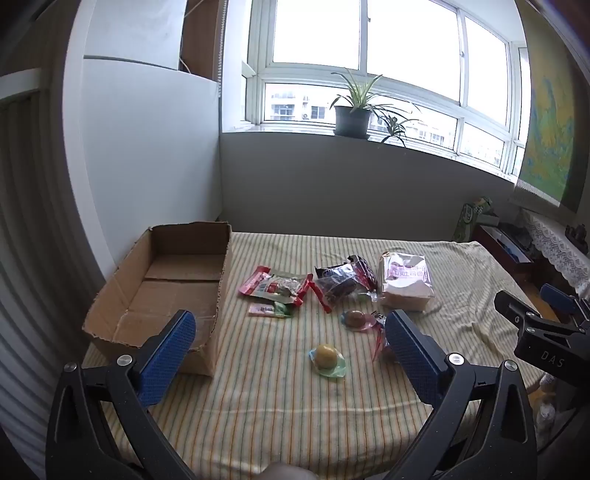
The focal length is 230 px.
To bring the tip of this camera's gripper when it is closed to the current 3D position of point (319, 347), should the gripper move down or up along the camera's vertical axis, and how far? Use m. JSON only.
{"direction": "down", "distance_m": 0.082}

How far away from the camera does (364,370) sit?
22.4 cm

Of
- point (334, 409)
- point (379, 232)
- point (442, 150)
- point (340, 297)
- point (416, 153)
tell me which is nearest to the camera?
point (334, 409)

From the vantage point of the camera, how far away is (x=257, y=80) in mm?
1188

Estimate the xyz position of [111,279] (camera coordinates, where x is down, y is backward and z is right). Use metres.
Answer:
(0.048, -0.238, -0.249)

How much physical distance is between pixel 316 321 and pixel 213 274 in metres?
0.180

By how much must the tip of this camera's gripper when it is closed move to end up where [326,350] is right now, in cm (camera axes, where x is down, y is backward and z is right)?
(8.4, -10.2, 4.0)

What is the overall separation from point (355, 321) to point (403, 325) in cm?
21.0

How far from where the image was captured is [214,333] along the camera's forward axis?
0.207 metres

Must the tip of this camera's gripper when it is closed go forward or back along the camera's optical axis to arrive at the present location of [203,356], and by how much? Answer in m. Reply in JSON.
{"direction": "forward", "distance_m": 0.053}

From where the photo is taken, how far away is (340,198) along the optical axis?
0.861 m

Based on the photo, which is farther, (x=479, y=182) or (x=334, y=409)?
(x=479, y=182)

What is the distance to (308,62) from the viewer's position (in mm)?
1150

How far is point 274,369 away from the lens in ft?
0.740

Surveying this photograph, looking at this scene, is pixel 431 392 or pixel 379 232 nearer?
pixel 431 392

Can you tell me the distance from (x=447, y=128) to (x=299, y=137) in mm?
1444

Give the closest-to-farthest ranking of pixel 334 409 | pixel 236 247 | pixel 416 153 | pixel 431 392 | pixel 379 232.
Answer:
1. pixel 431 392
2. pixel 334 409
3. pixel 236 247
4. pixel 416 153
5. pixel 379 232

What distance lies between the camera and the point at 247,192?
2.818ft

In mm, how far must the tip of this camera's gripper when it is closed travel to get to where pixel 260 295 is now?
196

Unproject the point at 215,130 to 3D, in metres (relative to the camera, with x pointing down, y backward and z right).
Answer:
(-0.408, -0.701, -0.268)

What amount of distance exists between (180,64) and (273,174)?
21.47 inches

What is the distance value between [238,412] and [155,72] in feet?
1.853

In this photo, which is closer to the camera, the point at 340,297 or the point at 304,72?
the point at 340,297

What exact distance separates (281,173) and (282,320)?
0.643 meters

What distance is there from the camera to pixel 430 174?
784mm

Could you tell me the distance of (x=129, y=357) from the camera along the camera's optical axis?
0.200 ft

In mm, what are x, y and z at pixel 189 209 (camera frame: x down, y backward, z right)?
(-100, -590, -286)
